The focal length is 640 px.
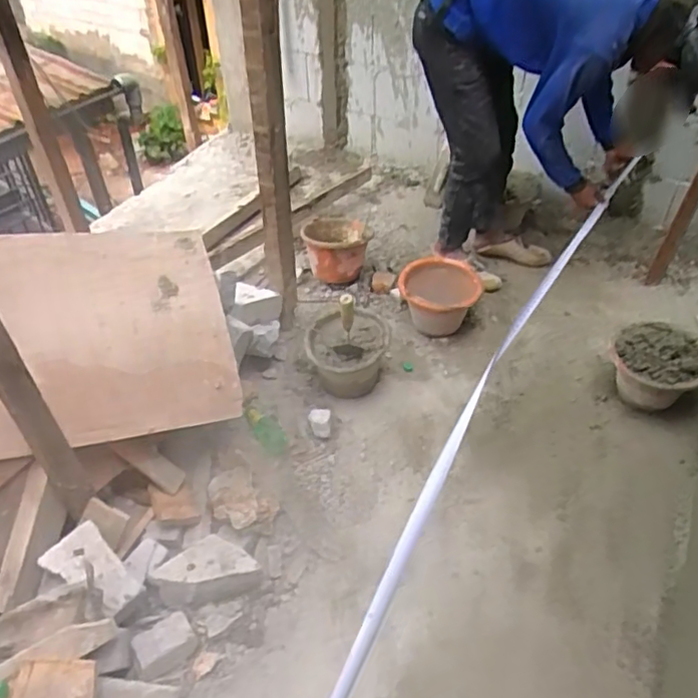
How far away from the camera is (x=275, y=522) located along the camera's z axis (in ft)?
4.92

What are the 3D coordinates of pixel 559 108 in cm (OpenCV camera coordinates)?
(59.7, -68.2, 180.6)

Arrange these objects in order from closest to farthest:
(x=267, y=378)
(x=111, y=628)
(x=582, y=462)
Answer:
(x=111, y=628) → (x=582, y=462) → (x=267, y=378)

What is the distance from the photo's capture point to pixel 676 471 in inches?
66.09

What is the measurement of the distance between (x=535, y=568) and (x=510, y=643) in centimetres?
19.4

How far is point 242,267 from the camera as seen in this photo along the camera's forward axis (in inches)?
91.08

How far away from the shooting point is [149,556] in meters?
1.42

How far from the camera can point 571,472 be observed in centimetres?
168.1

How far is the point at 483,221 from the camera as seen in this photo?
2437mm

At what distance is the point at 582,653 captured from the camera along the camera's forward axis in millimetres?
1353

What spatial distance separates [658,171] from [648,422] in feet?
3.63

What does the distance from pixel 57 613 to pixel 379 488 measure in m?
0.78

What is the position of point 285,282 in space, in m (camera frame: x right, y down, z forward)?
(-0.204, -0.213, 2.034)

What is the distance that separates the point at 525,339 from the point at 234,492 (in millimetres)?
1048

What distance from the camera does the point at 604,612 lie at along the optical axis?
141.7 centimetres

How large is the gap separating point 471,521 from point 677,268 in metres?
1.41

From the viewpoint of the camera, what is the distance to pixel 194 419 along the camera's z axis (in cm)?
150.8

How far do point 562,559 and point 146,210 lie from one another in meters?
2.16

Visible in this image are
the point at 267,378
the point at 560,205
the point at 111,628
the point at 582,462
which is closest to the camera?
the point at 111,628

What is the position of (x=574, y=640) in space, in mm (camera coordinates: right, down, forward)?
(486, 629, 1373)

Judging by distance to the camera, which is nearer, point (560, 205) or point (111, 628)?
point (111, 628)

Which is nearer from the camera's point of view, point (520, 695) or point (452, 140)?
point (520, 695)

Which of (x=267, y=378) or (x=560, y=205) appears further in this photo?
(x=560, y=205)
